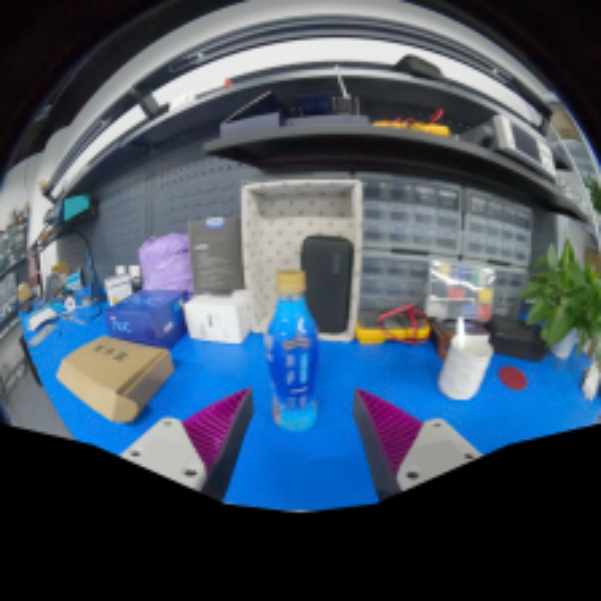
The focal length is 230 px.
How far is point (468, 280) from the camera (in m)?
0.46
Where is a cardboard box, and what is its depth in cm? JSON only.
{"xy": [114, 376], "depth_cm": 27.2}
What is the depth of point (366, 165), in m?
0.58
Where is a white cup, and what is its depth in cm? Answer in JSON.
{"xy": [465, 363], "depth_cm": 28.4}
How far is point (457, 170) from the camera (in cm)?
46.7
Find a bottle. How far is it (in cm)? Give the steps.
Position in the image: (293, 363)
Edges: (266, 351), (317, 351)
Span in the image = 317 - 266 = 51 px
Real span ≈ 5.7 cm
Depth = focal length · real span / span in the image = 230 · 5.7 / 51 = 25.7 cm
